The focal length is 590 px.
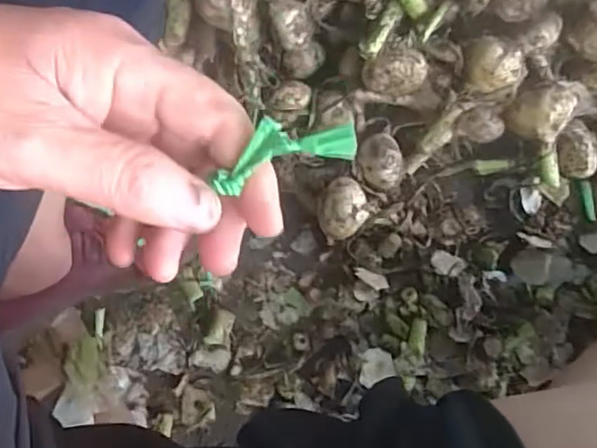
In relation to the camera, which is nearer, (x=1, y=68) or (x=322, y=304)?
(x=1, y=68)

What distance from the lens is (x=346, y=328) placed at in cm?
53.9

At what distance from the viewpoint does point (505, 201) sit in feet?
1.90

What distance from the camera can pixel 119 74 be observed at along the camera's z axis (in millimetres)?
175

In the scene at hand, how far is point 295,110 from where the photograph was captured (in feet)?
1.89

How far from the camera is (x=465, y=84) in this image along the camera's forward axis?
0.55 m

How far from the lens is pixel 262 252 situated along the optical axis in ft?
1.89

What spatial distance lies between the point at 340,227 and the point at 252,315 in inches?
4.71

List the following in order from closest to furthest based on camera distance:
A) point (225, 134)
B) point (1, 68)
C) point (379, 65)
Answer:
1. point (1, 68)
2. point (225, 134)
3. point (379, 65)

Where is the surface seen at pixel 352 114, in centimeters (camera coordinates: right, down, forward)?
(5.2, -10.6, 56.9)

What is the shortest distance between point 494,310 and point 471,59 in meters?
0.23

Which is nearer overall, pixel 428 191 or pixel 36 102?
pixel 36 102

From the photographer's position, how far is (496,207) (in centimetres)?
58.0

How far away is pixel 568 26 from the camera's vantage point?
54.4 centimetres

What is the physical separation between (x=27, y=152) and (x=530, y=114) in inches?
19.02

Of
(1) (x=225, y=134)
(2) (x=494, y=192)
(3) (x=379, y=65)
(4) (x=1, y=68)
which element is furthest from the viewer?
(2) (x=494, y=192)

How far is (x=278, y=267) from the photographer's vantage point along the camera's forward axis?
0.57m

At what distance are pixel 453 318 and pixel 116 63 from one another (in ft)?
1.38

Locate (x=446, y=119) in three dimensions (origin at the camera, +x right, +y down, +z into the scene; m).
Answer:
(0.140, -0.099, 0.558)

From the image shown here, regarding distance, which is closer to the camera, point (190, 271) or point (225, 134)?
point (225, 134)

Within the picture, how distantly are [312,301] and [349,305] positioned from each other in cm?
3.7

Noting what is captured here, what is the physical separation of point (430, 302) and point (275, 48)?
28.9 cm

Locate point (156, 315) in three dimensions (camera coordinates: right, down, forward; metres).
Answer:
(-0.134, 0.086, 0.554)
